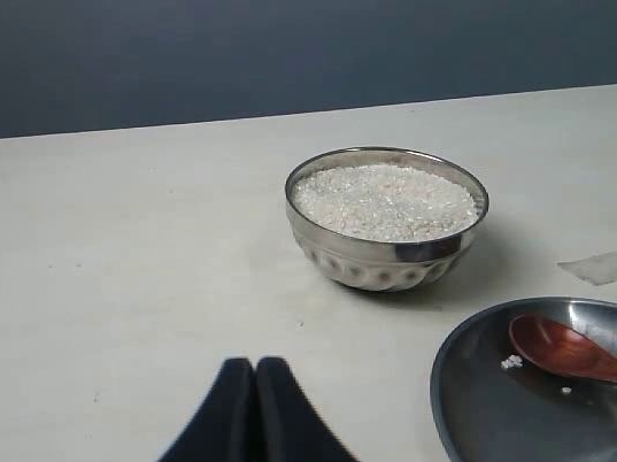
Operator: If I wanted my jaws lined up with the wooden spoon located at (562, 347), how far would I slide sideways? Tell me briefly.
Robot: Probably 7.4 inches right.
Operator: Does pointing the jaws straight at the flat steel plate located at (508, 431) require an upward or a downward shift in the gripper camera image? Tell me briefly.
Robot: Looks like down.
Operator: Where does the steel bowl located at (386, 218) sit laterally compared with the fingertips? Tell me briefly.
Robot: Probably 3.5 inches right.
Operator: In the left-right direction, how far is the flat steel plate located at (508, 431) from the fingers? Tell me briefly.
Robot: Probably 5.5 inches right.
